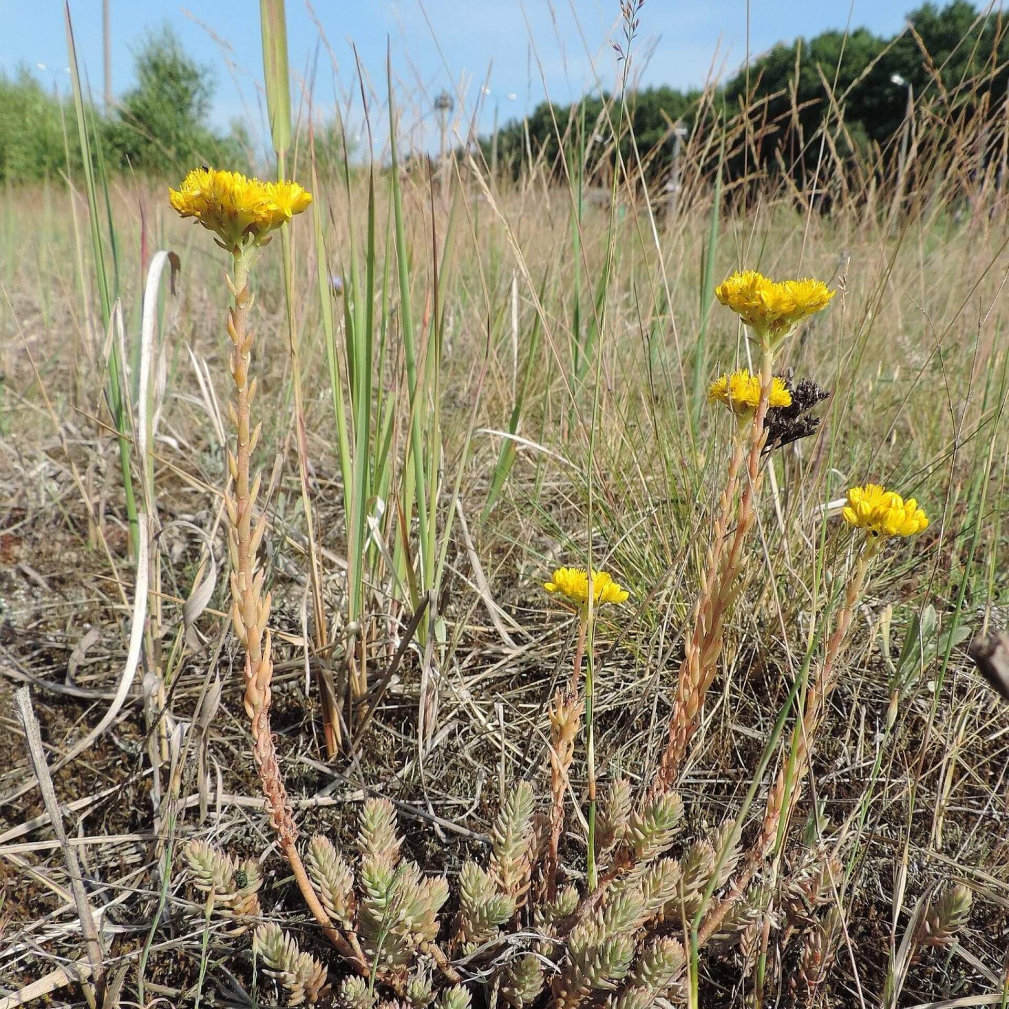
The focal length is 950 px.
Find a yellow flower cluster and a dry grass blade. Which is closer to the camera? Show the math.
Yellow flower cluster: pixel (237, 204), depth ≈ 22.0 cm
Dry grass blade: pixel (63, 845), depth ≈ 26.3 cm
Comparison: 22.0 < 26.3
Closer to the camera: yellow flower cluster
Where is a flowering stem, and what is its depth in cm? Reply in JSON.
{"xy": [255, 600], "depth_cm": 23.5}
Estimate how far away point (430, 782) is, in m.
0.361
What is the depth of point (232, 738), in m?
0.371
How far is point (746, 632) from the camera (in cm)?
39.2
